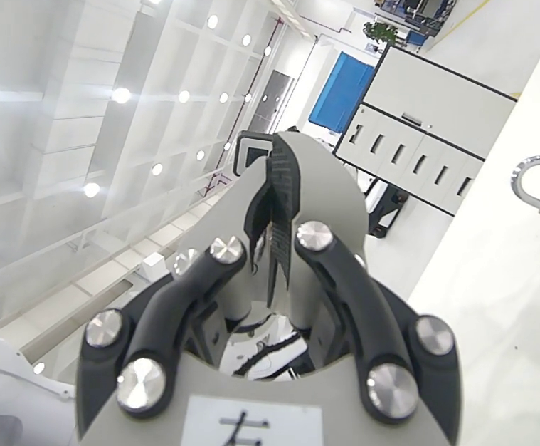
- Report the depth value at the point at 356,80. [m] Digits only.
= 1.88
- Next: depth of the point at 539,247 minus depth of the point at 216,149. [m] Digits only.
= -6.76
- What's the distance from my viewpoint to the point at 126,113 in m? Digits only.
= 4.69
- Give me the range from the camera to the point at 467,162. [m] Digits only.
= 1.81
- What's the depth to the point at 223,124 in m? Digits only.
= 6.86
